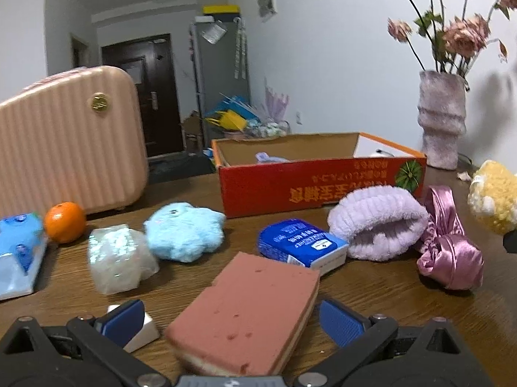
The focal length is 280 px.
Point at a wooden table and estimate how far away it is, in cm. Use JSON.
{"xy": [401, 311], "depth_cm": 18.7}
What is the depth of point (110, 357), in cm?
6.8
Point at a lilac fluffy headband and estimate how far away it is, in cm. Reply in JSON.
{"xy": [378, 221], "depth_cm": 23.0}
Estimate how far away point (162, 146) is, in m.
4.478
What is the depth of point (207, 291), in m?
0.188
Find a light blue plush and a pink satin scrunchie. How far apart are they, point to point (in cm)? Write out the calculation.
Light blue plush: at (185, 232), depth ≈ 27.5 cm
Pink satin scrunchie: at (450, 252), depth ≈ 17.4 cm
Difference in the image plane ≈ 22.7 cm
Depth difference = 27.5 − 17.4 = 10.1 cm
Distance = √(difference in the image plane² + depth difference²) = √(22.7² + 10.1²) = 24.8 cm
